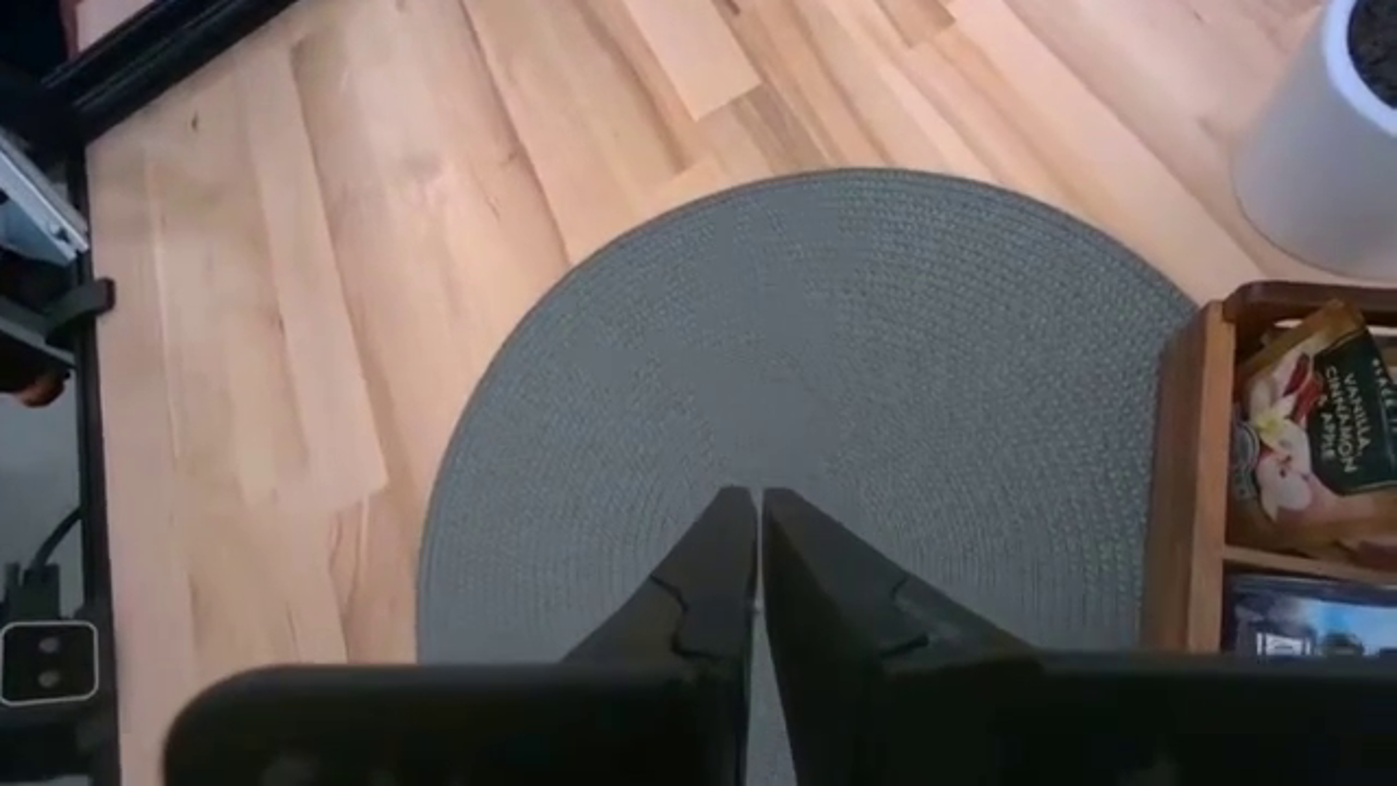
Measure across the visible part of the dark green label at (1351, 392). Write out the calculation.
Actual size ≈ 4.4 cm
Edge pixels: (1351, 337), (1351, 492)
Apparent size = 492 - 337 = 155 px
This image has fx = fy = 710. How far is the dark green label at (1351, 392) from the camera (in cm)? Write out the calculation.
Distance = focal length * actual size / apparent size = 710 * 4.4 / 155 = 20.2 cm
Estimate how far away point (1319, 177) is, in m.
0.242
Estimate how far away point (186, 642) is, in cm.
38.0
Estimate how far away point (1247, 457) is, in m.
0.220
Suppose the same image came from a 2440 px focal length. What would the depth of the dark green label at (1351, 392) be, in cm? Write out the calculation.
Distance = focal length * actual size / apparent size = 2440 * 4.4 / 155 = 69.3 cm
